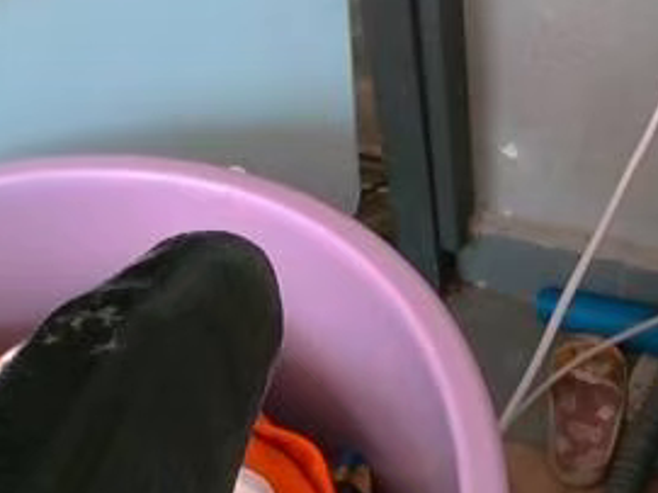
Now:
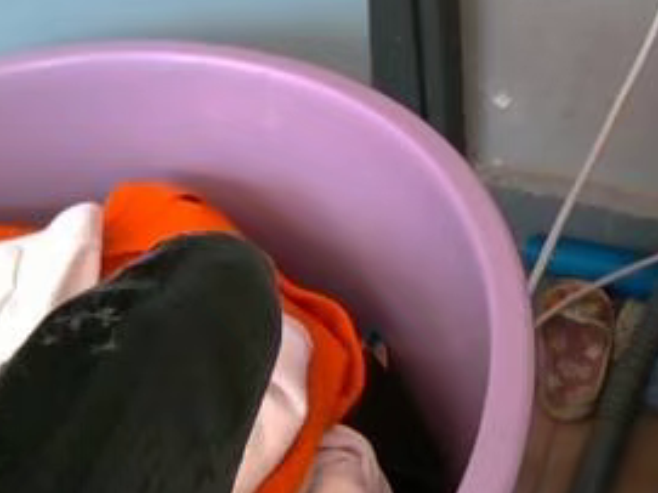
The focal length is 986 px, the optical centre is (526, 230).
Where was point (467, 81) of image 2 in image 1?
[474, 130]
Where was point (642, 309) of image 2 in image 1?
[656, 367]
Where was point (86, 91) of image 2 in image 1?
[42, 207]
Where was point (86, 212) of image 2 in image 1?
hidden
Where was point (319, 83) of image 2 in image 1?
[289, 204]
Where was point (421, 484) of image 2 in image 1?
out of view
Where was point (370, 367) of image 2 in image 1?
out of view
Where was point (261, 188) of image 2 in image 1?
hidden
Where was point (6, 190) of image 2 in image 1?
out of view
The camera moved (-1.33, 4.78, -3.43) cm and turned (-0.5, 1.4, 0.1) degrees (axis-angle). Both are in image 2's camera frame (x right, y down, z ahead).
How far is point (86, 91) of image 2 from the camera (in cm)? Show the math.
Same point in image 1: (42, 207)
Lens distortion: small
Corrected for the turn = (42, 207) rotated by (0.5, -1.4, -0.1) degrees = (12, 199)
Parallax in y = 199 - 91 = 108 px
Pixels from centre = 199 - 230 = -31 px
Depth = (focal length · move down - pixels from centre · move ahead) / parallax = (986 · 4.78 - (-31) · (-3.43)) / 108 = (4713.08 - 106.33) / 108 = 4606.75 / 108 = 42.7 cm
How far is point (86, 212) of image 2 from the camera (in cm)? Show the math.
Same point in image 1: hidden, so can't triangulate
Depth ≈ 39.2 cm
